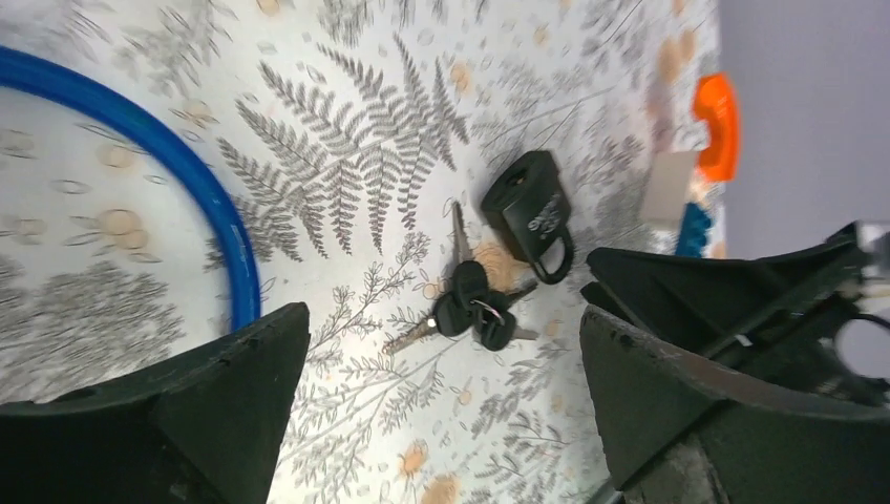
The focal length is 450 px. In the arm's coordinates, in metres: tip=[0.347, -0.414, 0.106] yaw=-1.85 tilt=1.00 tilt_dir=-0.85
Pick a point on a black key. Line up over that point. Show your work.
Black key: at (468, 277)
Where the gripper would land: (322, 283)
Gap right in the picture ≈ 0.087 m
Gap up in the picture ≈ -0.004 m
Picture right, in the arm's axes = (cos(yaw), sin(yaw)) = (cos(-1.85), sin(-1.85)) = (-0.276, -0.961)
Picture up, in the arm's axes = (-sin(yaw), cos(yaw)) = (0.961, -0.276)
Move = gap right × picture right + gap up × picture up = 0.087 × (-0.276, -0.961) + (-0.004) × (0.961, -0.276) = (-0.028, -0.083) m
Goal = tip + move = (0.347, -0.414) + (-0.028, -0.083) = (0.319, -0.497) m
Distance to move = √((-0.028)² + (-0.083)²) = 0.088 m
Lined up before the move (within 0.02 m)? 0.088 ≥ 0.02, so no
